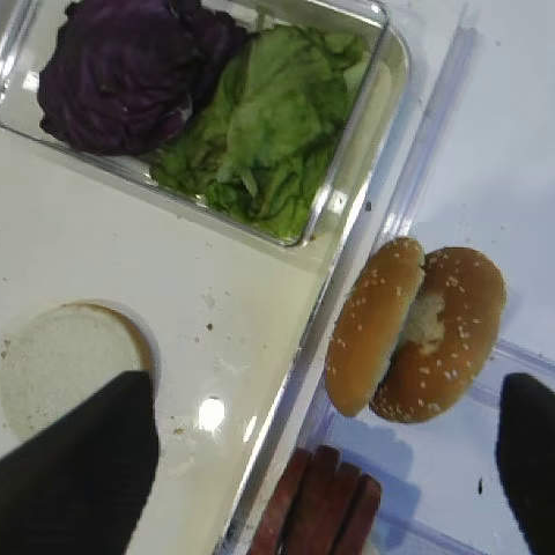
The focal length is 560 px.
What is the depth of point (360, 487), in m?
0.28
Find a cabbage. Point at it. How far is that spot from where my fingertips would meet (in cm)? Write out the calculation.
Where the fingertips would meet: pixel (327, 416), depth ≈ 11.9 cm
Cabbage: pixel (133, 66), depth ≈ 30.4 cm
Forward = object depth - fingertip depth = 30.4 - 11.9 = 18.5 cm
Right of the fingertips ≈ -10.4 cm
Down from the fingertips ≈ -13.6 cm
Total distance = sqrt(forward^2 + right^2 + down^2) = sqrt(18.5^2 + (-10.4)^2 + (-13.6)^2) = 25.2 cm
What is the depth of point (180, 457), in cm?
33.7
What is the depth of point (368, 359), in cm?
24.2
